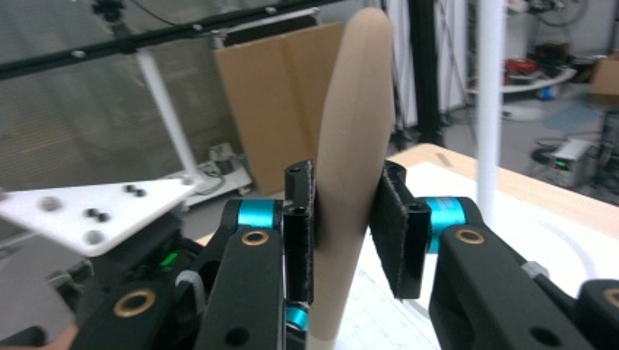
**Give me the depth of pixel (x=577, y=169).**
151.1cm.

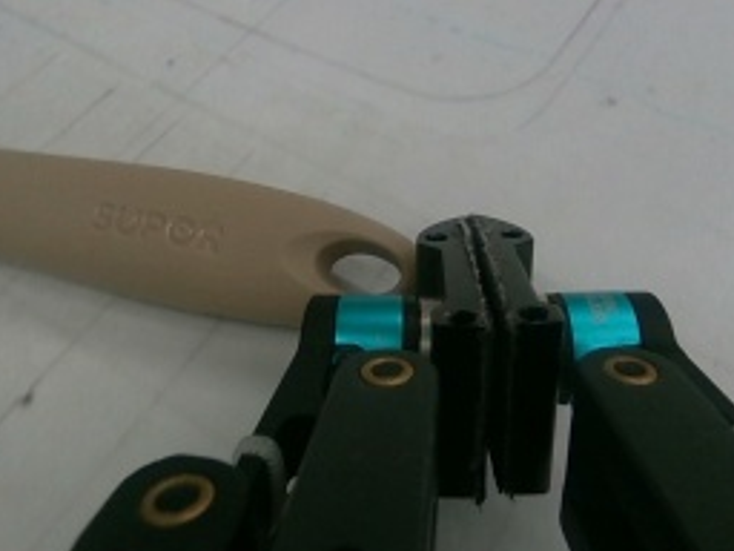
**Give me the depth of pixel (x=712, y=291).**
11.2cm.

